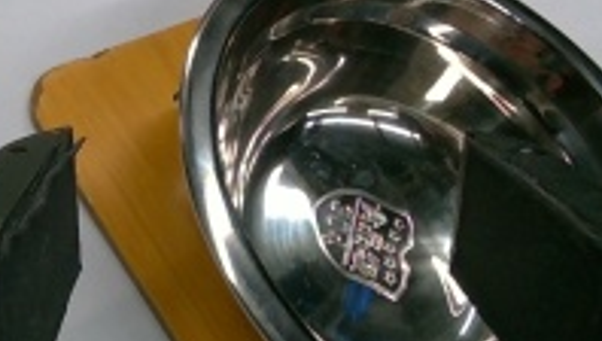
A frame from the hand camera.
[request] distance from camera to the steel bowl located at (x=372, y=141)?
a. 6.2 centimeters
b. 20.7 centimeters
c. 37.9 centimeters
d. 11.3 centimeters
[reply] b
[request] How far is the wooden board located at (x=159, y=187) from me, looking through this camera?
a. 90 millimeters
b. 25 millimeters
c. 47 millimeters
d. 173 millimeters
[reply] d
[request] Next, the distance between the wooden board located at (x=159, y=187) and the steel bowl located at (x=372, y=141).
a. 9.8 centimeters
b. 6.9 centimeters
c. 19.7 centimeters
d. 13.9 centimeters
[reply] b
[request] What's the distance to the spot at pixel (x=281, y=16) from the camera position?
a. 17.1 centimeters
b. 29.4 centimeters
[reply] a
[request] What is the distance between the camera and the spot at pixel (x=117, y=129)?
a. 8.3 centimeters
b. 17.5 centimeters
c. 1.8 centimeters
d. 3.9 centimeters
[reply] b
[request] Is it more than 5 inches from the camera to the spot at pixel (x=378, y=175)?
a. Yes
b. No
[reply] a
